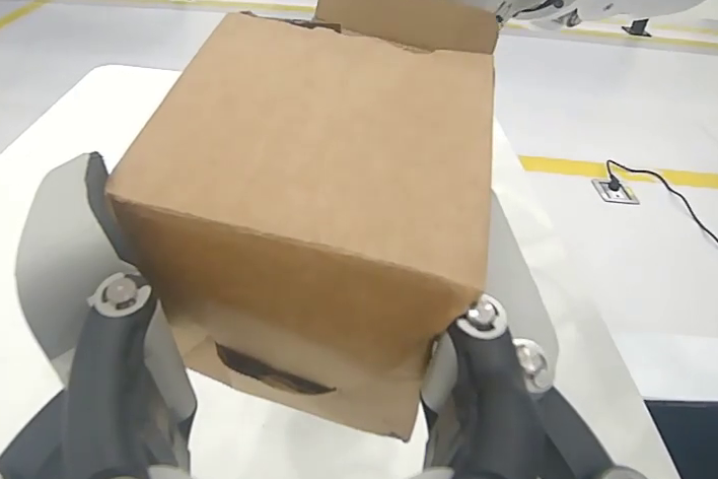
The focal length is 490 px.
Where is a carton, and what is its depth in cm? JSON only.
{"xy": [314, 177], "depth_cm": 9.8}
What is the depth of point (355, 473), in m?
0.29
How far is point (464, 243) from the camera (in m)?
0.09
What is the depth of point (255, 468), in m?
0.29
